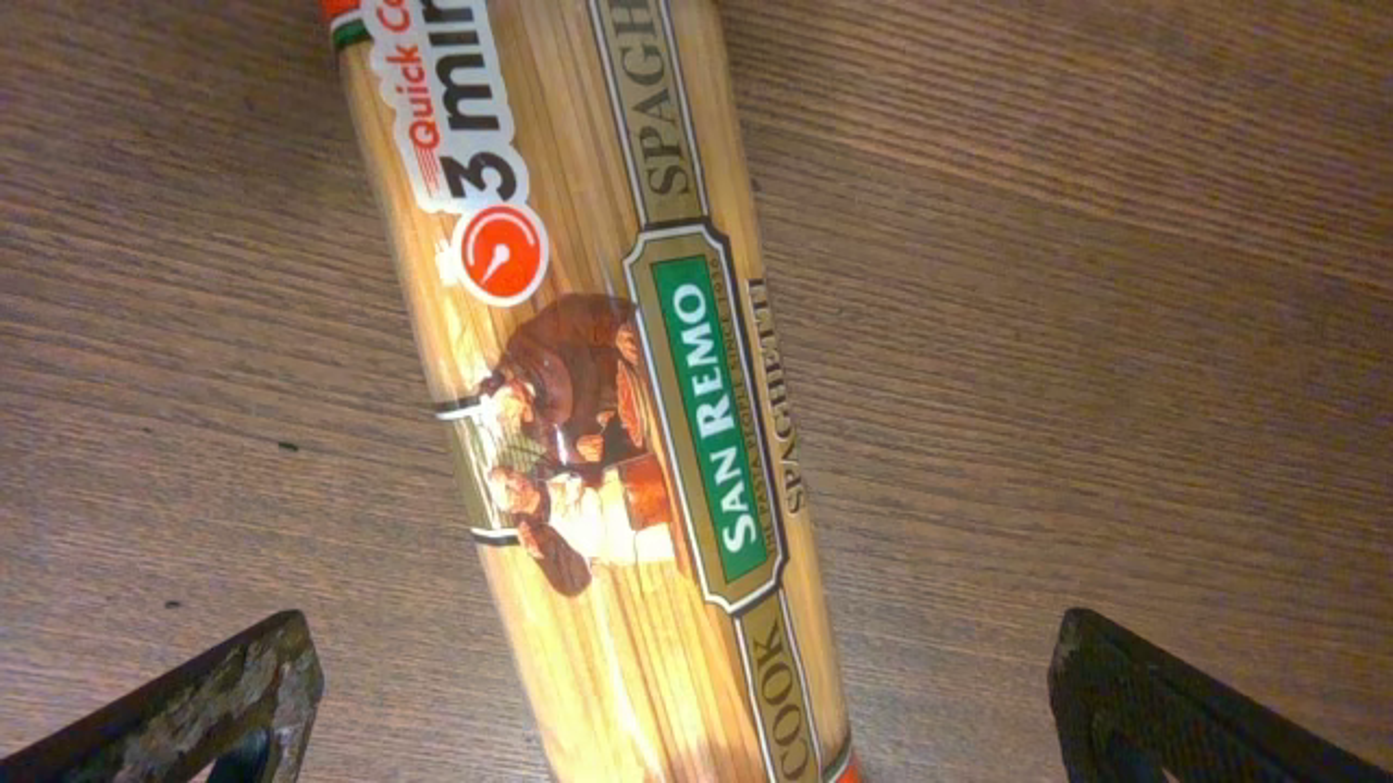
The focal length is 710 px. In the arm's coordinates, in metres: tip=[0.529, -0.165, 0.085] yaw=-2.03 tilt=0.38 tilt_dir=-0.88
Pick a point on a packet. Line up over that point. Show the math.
Packet: pixel (632, 414)
Where the gripper would land: (653, 546)
Gap right in the image ≈ -0.004 m
Gap up in the image ≈ 0.026 m
Image right, in the arm's axes = (cos(yaw), sin(yaw)) = (cos(-2.03), sin(-2.03)) = (-0.443, -0.896)
Image up, in the arm's axes = (-sin(yaw), cos(yaw)) = (0.896, -0.443)
Move = gap right × image right + gap up × image up = -0.004 × (-0.443, -0.896) + 0.026 × (0.896, -0.443) = (0.025, -0.008) m
New position = tip + move = (0.529, -0.165) + (0.025, -0.008) = (0.554, -0.173) m
Length of the move = √(0.025² + (-0.008)²) = 0.026 m
Already lined up (within 0.02 m)? 0.026 ≥ 0.02, so no
